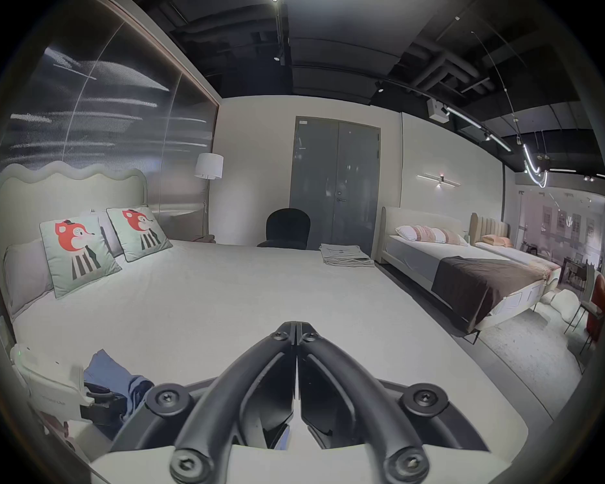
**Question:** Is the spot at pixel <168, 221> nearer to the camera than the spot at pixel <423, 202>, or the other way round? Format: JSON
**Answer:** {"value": "spot at pixel <168, 221>"}

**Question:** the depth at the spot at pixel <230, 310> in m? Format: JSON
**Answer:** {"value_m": 0.52}

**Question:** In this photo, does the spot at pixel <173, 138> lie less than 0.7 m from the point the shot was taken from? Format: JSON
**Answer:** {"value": false}

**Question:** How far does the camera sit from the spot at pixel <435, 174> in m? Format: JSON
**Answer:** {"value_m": 2.72}

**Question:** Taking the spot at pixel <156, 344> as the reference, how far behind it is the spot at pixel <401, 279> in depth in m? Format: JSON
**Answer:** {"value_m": 1.87}

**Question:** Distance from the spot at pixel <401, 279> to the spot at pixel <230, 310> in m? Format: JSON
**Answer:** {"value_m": 2.27}

